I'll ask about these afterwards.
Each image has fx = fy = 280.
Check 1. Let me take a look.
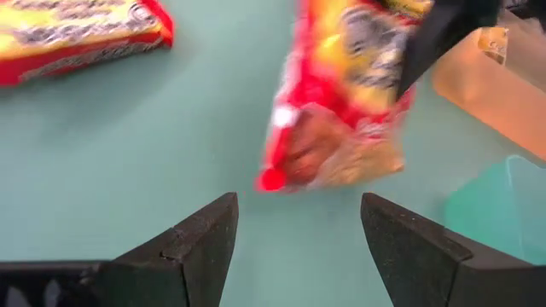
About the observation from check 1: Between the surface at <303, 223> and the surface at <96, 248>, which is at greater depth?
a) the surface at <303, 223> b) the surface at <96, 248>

a

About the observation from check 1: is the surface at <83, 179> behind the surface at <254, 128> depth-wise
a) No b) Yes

a

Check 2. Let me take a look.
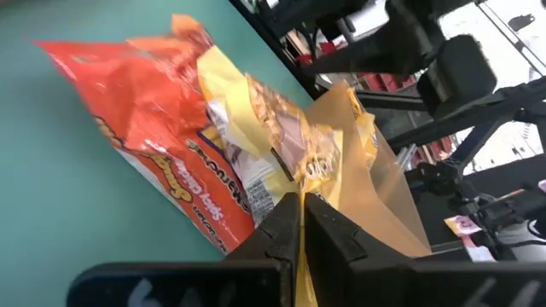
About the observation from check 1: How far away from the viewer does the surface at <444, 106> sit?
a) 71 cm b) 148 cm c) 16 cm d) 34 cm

d

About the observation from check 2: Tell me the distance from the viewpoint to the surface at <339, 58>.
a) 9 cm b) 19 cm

b

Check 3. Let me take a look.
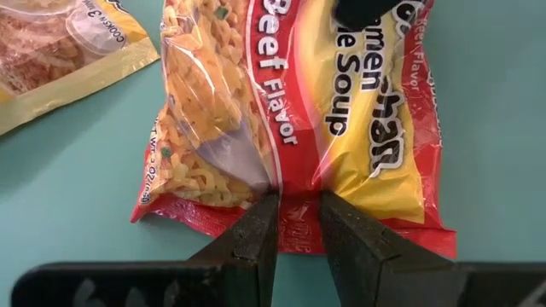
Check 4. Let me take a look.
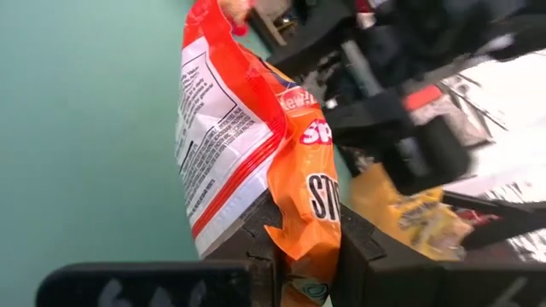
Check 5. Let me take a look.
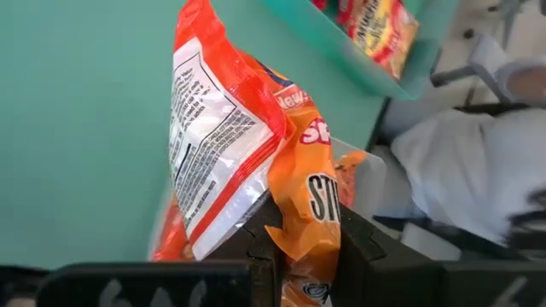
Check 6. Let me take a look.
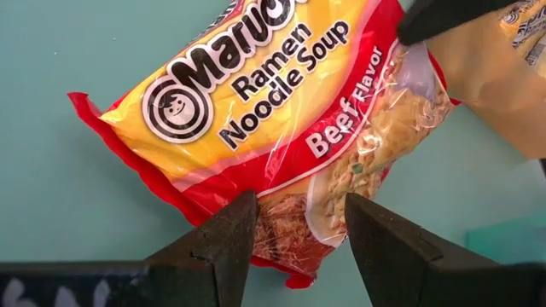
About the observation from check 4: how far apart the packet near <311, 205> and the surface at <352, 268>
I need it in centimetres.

2 cm.

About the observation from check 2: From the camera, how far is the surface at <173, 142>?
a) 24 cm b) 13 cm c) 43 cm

b

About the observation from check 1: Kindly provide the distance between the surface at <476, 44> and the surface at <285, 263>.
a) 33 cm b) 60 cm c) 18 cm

a

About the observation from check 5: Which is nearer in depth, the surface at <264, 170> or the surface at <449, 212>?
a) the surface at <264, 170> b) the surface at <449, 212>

a

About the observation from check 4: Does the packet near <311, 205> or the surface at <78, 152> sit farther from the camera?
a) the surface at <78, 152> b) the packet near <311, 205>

a

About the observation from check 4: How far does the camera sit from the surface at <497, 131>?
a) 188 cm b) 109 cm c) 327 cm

c

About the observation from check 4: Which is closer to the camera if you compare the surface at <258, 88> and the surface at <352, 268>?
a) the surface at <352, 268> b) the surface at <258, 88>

a

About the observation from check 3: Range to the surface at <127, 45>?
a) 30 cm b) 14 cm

b

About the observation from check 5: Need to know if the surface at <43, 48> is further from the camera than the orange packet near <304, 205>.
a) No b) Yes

b

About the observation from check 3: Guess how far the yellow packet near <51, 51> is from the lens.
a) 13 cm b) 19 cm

a

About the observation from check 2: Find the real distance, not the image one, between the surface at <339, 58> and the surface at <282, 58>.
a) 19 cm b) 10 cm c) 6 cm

a

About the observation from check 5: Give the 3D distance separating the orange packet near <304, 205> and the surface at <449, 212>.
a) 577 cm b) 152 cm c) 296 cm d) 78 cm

d

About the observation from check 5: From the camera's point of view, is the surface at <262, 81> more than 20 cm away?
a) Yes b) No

b

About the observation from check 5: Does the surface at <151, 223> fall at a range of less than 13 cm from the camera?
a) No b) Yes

a

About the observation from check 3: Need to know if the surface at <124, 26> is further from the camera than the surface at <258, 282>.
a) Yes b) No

a

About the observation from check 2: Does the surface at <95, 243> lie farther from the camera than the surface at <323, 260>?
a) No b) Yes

b

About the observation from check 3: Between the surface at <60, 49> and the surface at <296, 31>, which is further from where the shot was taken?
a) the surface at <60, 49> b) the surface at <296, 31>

a

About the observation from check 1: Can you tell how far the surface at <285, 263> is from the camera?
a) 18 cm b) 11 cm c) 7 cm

a

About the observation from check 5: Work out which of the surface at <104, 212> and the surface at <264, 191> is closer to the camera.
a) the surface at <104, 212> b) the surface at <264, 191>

b

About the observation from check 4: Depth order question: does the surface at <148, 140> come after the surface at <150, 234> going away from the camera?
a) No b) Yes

b

